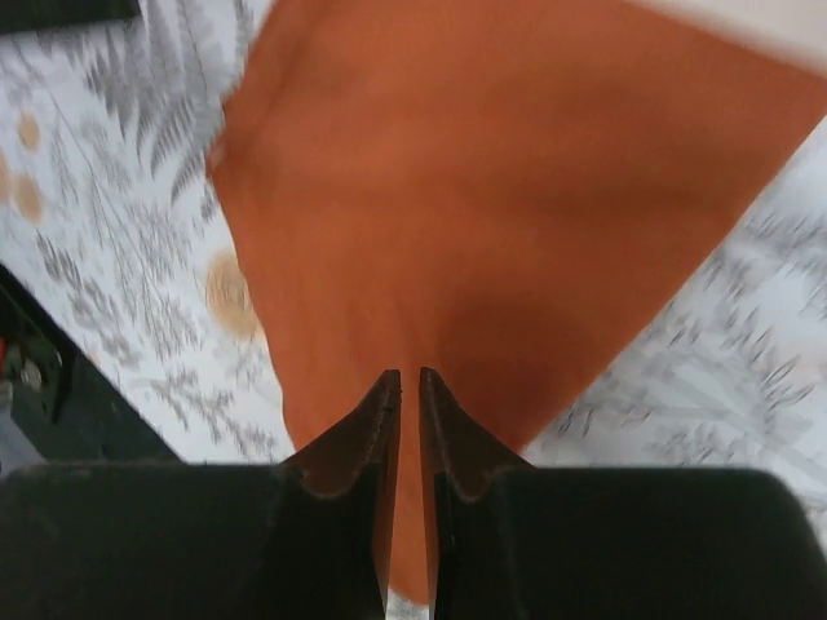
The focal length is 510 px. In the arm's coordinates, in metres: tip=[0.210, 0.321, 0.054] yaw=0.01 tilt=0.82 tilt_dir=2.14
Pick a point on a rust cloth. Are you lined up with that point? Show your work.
Rust cloth: at (472, 190)
Where the gripper would land, going straight down: (452, 356)
Error right in the picture: about 0.007 m
Error up in the picture: about 0.055 m
Picture right, in the arm's axes = (cos(yaw), sin(yaw)) = (cos(0.01), sin(0.01)) = (1.000, 0.010)
Picture up, in the arm's axes = (-sin(yaw), cos(yaw)) = (-0.010, 1.000)
Move = error right * picture right + error up * picture up = 0.007 * (1.000, 0.010) + 0.055 * (-0.010, 1.000) = (0.006, 0.055) m
New position = tip + move = (0.210, 0.321) + (0.006, 0.055) = (0.216, 0.376) m
Distance to move = sqrt(0.006^2 + 0.055^2) = 0.055 m
Lined up (within 0.02 m)? 0.055 >= 0.02, so no
